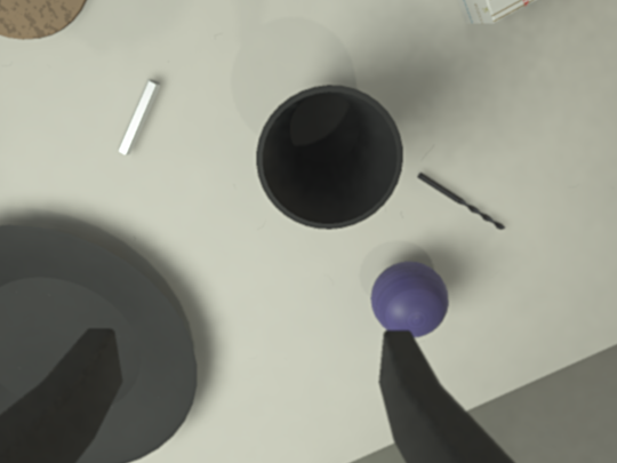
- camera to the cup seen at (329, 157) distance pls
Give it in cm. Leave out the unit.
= 31.0
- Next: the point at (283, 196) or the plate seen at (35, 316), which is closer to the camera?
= point at (283, 196)
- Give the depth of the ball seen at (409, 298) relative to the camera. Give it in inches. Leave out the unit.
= 11.8
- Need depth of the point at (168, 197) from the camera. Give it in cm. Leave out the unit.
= 32.5
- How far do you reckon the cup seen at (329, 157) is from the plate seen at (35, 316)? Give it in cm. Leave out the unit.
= 25.1
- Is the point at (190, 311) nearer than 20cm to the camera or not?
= No
